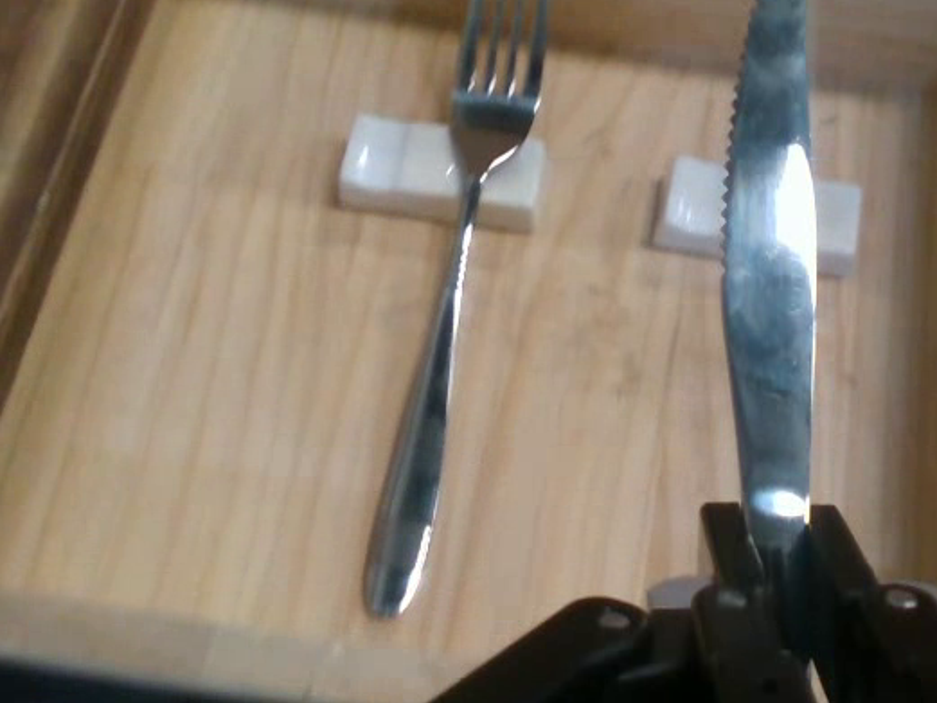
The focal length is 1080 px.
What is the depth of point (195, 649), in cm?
26.2
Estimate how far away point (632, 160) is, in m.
0.436
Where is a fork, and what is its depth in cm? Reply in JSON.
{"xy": [493, 110], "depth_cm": 41.1}
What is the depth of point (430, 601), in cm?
36.5
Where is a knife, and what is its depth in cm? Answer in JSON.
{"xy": [768, 214], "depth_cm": 17.2}
